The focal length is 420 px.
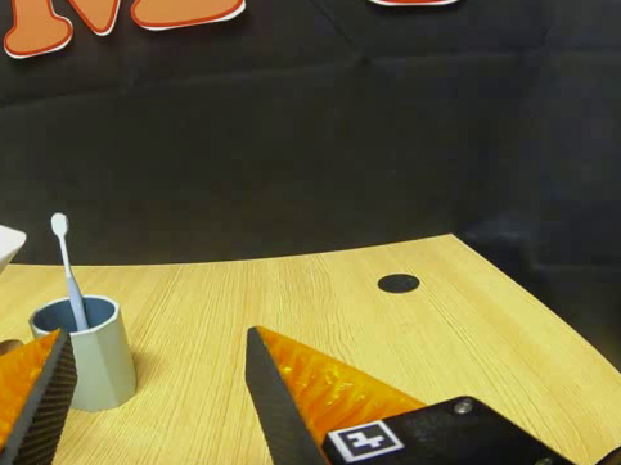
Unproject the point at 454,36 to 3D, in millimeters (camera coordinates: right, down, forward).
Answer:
(220, -272, 479)

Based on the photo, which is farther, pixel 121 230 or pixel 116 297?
pixel 121 230

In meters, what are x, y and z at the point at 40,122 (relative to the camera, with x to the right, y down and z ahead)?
(-0.392, -0.180, 0.490)

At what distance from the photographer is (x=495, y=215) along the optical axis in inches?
24.75

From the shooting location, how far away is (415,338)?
1.323 feet

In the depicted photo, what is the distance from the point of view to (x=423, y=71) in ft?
1.650

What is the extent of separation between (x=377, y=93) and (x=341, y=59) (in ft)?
0.225

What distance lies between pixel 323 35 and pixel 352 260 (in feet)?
1.151

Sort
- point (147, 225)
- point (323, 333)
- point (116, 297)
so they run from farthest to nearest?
point (147, 225), point (116, 297), point (323, 333)

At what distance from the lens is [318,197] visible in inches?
23.35

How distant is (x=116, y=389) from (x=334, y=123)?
437 mm

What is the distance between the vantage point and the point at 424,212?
620 millimetres

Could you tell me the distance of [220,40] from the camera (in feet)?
1.511

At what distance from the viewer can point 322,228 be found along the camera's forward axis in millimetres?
622

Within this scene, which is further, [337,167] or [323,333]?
[337,167]

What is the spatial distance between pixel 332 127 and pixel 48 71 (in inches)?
16.37

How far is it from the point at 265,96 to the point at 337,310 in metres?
0.314

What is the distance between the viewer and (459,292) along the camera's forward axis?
479 millimetres

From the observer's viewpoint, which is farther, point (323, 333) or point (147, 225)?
point (147, 225)

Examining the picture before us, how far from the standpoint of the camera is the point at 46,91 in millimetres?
465

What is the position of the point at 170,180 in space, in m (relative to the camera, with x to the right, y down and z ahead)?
(-0.200, -0.084, 0.560)

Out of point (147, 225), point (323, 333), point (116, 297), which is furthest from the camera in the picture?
point (147, 225)

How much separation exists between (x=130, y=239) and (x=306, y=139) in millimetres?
327
